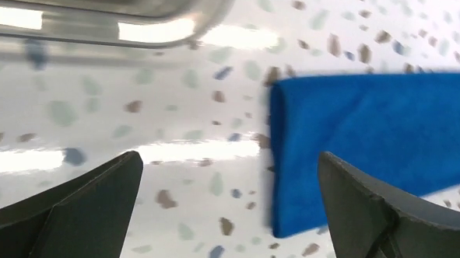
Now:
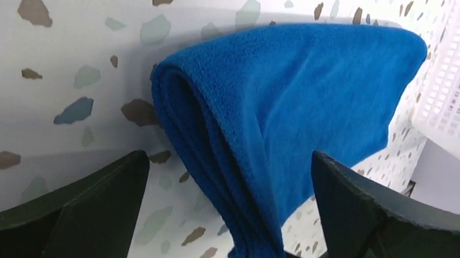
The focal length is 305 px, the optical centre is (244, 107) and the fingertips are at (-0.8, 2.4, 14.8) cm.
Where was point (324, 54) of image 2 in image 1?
[382, 92]
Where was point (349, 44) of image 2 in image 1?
[407, 86]
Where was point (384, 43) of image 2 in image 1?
[444, 84]
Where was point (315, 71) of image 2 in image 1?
[377, 105]
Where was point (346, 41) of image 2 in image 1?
[403, 83]
